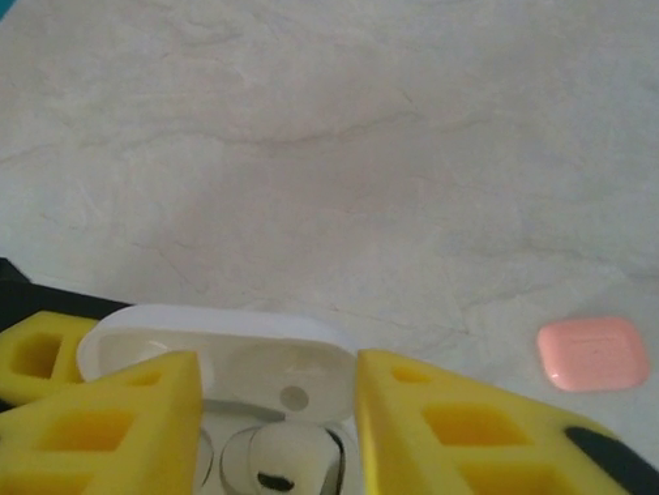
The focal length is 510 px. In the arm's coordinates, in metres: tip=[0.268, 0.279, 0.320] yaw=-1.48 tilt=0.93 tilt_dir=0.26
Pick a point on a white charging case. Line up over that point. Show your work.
White charging case: at (272, 367)
Where the gripper would land: (289, 382)
Offset right in the image ~ -0.004 m
Offset up in the image ~ 0.003 m
Image right, in the arm's axes = (cos(yaw), sin(yaw)) = (cos(-1.48), sin(-1.48)) = (0.091, -0.996)
Image up, in the arm's axes = (-sin(yaw), cos(yaw)) = (0.996, 0.091)
Move = offset right * image right + offset up * image up = -0.004 * (0.091, -0.996) + 0.003 * (0.996, 0.091) = (0.003, 0.004) m
Target = tip + move = (0.268, 0.279) + (0.003, 0.004) = (0.271, 0.283) m
Length of the move = sqrt(0.003**2 + 0.004**2) = 0.005 m
Already lined up (within 0.02 m)? 0.005 < 0.02, so yes
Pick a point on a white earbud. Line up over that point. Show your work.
White earbud: at (287, 456)
Where the gripper would land: (289, 382)
Offset right in the image ~ -0.001 m
Offset up in the image ~ -0.013 m
Image right, in the arm's axes = (cos(yaw), sin(yaw)) = (cos(-1.48), sin(-1.48)) = (0.091, -0.996)
Image up, in the arm's axes = (-sin(yaw), cos(yaw)) = (0.996, 0.091)
Move = offset right * image right + offset up * image up = -0.001 * (0.091, -0.996) + (-0.013) * (0.996, 0.091) = (-0.013, 0.000) m
Target = tip + move = (0.268, 0.279) + (-0.013, 0.000) = (0.255, 0.279) m
Length of the move = sqrt((-0.013)**2 + 0.000**2) = 0.013 m
Already lined up (within 0.02 m)? 0.013 < 0.02, so yes
